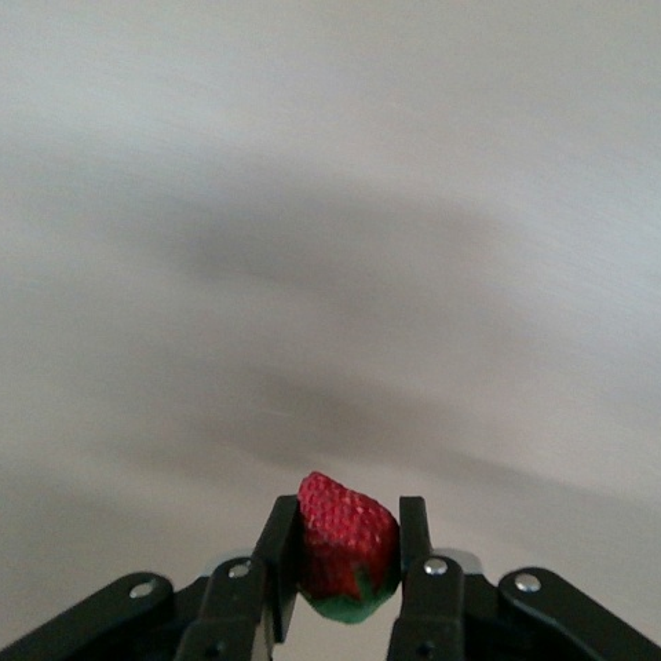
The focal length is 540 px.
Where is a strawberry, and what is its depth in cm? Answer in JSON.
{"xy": [350, 533], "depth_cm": 13.3}
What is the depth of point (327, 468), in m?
0.228
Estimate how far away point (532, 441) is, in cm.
21.2
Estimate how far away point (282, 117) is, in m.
0.206
